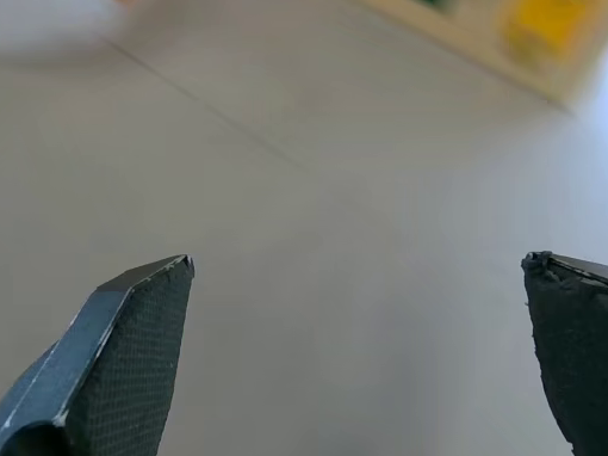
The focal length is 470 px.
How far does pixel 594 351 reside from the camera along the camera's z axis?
0.241 ft

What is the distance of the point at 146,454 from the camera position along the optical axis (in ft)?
0.242

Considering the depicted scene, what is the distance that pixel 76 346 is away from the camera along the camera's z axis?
63mm

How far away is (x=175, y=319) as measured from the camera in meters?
0.093

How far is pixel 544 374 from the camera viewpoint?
3.58 inches

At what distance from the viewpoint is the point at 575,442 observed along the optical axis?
7.8 cm

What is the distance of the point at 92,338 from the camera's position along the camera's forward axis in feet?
0.210

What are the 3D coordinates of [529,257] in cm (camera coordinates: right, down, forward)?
(4.8, 0.6, 10.0)

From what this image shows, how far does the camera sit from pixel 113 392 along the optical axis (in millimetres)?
64

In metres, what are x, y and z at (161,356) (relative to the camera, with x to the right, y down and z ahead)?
(-0.025, 0.023, 0.083)

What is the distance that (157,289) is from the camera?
0.275 ft

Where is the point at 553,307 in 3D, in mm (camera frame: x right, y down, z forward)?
(47, 15, 87)
